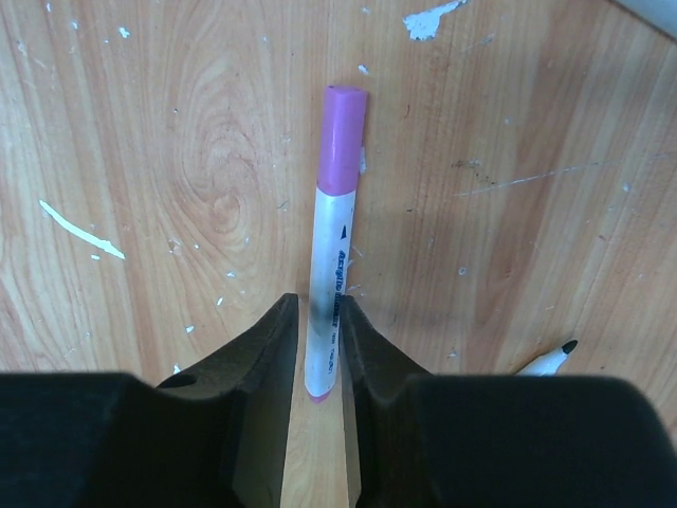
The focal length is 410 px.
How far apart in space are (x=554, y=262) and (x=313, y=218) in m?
0.085

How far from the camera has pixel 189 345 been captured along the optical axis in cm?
17.5

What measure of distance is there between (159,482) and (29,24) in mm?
138

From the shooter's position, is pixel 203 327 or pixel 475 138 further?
pixel 203 327

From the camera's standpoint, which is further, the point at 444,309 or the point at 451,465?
the point at 444,309

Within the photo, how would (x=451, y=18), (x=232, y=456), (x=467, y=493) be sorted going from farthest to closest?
(x=451, y=18) > (x=232, y=456) > (x=467, y=493)

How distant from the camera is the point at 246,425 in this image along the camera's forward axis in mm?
72

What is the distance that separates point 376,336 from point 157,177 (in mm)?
92

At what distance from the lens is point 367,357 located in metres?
0.089

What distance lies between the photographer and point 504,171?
129mm

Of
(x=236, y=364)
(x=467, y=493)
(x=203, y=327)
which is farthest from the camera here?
(x=203, y=327)

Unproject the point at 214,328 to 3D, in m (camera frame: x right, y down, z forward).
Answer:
(-0.050, 0.032, 0.169)

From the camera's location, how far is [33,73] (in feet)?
0.413

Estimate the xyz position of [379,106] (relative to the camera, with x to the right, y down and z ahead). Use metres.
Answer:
(0.013, -0.043, 0.123)

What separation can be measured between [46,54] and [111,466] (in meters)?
0.135

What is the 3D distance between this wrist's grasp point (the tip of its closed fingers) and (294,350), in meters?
0.019

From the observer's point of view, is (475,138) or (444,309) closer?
(475,138)

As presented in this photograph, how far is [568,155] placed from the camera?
0.409 ft

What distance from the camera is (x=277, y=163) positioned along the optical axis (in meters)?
0.133

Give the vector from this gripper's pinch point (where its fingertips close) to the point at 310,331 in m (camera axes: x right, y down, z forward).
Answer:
(-0.003, 0.011, 0.007)

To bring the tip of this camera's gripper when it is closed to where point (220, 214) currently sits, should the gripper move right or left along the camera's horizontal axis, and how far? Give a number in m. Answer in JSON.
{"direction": "left", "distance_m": 0.034}

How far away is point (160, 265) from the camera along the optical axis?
0.157 metres

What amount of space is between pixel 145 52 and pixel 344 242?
8.3 cm

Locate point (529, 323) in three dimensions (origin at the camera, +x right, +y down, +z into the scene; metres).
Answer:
(0.074, 0.027, 0.155)

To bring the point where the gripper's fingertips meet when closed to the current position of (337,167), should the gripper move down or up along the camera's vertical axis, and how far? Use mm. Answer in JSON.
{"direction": "up", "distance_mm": 44}

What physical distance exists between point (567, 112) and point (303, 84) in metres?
0.078

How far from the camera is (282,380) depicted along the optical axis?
121 millimetres
